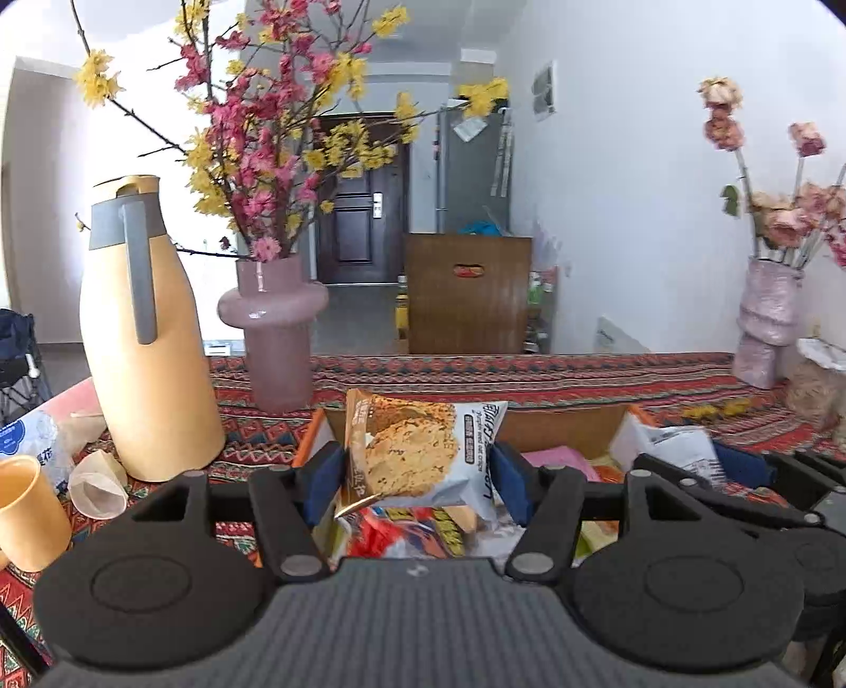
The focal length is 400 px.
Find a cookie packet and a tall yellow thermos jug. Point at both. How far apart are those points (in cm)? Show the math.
Cookie packet: at (412, 452), depth: about 14.0 cm
Tall yellow thermos jug: at (142, 342), depth: about 28.9 cm
Difference across the image: about 24.7 cm
Depth difference = 28.9 - 14.0 = 14.9 cm
Straight-line distance = sqrt(difference across the image^2 + depth difference^2) = sqrt(24.7^2 + 14.9^2) = 28.8 cm
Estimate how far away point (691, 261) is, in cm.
93.3
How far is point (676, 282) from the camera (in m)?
1.021
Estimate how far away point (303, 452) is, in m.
0.301
